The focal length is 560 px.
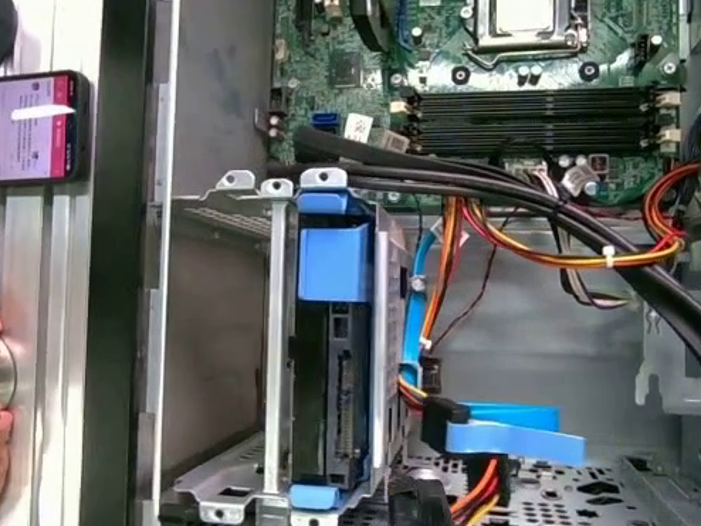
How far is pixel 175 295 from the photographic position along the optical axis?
25.9 centimetres

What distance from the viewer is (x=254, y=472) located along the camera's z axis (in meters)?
0.239

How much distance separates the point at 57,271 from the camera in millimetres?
415

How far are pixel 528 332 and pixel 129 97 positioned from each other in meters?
0.250

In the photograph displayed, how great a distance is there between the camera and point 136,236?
20.4cm

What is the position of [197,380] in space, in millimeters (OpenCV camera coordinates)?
(-74, 57, 275)

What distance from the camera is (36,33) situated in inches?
17.10

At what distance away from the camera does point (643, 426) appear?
31.7 cm

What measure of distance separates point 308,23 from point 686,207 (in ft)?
0.820

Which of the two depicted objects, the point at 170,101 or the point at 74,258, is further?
the point at 74,258

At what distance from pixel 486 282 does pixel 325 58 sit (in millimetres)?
175

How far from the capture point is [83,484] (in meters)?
0.200

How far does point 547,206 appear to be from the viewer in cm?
26.5

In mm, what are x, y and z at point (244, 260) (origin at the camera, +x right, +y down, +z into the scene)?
(-63, -1, 339)

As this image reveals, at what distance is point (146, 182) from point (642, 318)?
9.21 inches

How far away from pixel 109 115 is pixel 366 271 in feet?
0.360

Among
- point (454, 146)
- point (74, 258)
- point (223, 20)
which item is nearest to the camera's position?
point (223, 20)

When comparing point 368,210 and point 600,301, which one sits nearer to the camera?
point 368,210

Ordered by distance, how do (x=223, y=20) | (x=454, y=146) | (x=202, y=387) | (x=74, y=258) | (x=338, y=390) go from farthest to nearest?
(x=74, y=258)
(x=454, y=146)
(x=223, y=20)
(x=202, y=387)
(x=338, y=390)

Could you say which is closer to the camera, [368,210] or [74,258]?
[368,210]

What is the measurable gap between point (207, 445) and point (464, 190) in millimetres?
178

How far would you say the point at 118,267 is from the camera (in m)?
0.205

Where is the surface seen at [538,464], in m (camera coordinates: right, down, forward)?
(0.109, 0.117, 0.316)
